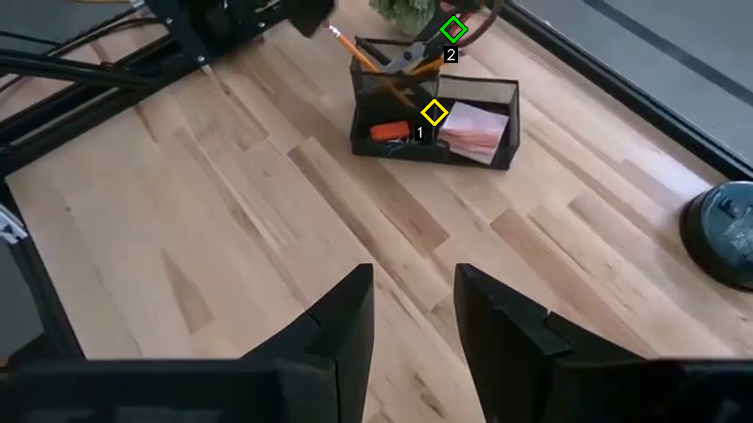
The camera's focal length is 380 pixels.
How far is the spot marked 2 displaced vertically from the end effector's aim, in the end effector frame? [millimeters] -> 98 mm up
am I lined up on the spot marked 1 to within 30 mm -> Nope
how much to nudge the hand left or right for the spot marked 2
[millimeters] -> 66 mm right
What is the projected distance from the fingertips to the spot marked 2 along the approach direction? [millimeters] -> 376 mm
